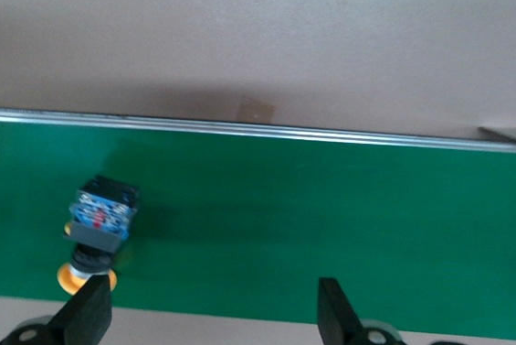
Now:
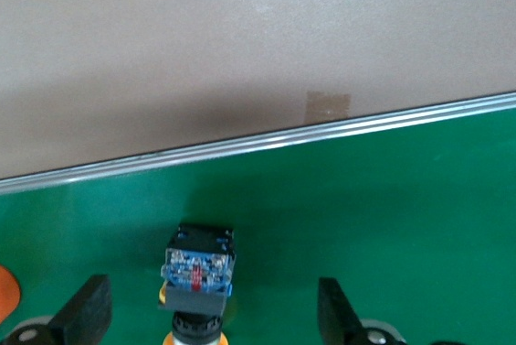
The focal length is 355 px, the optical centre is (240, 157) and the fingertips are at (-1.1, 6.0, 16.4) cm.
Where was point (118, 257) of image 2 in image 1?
[36, 191]
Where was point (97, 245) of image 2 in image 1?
[20, 178]
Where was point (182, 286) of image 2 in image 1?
[85, 223]
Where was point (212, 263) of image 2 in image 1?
[113, 209]
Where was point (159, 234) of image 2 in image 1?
[75, 179]
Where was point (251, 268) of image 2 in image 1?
[148, 223]
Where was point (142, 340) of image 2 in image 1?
[42, 266]
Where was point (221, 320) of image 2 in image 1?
[112, 257]
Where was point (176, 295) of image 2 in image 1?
[80, 229]
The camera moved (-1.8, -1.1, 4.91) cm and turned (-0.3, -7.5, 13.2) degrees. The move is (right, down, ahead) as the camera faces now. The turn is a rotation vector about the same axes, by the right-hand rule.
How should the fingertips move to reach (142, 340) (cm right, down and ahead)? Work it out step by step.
In image 1: (42, 266)
Lens distortion: small
Corrected for the turn = (42, 266) rotated by (0.3, 7.5, -13.2) degrees = (126, 293)
Shift in y = 293 - 340 = -47 px
Pixels from centre = 293 - 157 = 136 px
Depth = (focal length * move down - pixels from centre * move ahead) / shift = (355 * (-1.1) - 136 * 4.91) / (-47) = (-390.5 - 667.76) / (-47) = -1058.26 / (-47) = 22.5 cm
Right of the camera ~ -6.3 cm
Down from the camera ~ 11.7 cm
Offset = (right, down, depth) - fingertips = (-6.3, 11.7, 22.5) - (-1.1, 6.0, 16.4) = (-5.2, 5.7, 6.1) cm
Would closing now pinch that exact spot? no
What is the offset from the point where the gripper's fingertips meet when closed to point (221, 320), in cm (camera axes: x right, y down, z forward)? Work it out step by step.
In image 1: (112, 257)
Lens distortion: small
Corrected for the turn = (112, 257) rotated by (0.3, 7.5, -13.2) degrees = (187, 272)
Shift in y = 272 - 320 = -48 px
Pixels from centre = 272 - 157 = 115 px
Depth = (focal length * move down - pixels from centre * move ahead) / shift = (355 * (-1.1) - 115 * 4.91) / (-48) = (-390.5 - 564.65) / (-48) = -955.15 / (-48) = 19.9 cm
Right of the camera = (x - centre x) * depth / focal length = (221 - 240) * 19.9 / 355 = -1.1 cm
Down from the camera = (y - centre y) * depth / focal length = (320 - 157) * 19.9 / 355 = 9.1 cm
Offset = (right, down, depth) - fingertips = (-1.1, 9.1, 19.9) - (-1.1, 6.0, 16.4) = (0.0, 3.1, 3.5) cm
Would closing now pinch that exact spot? no
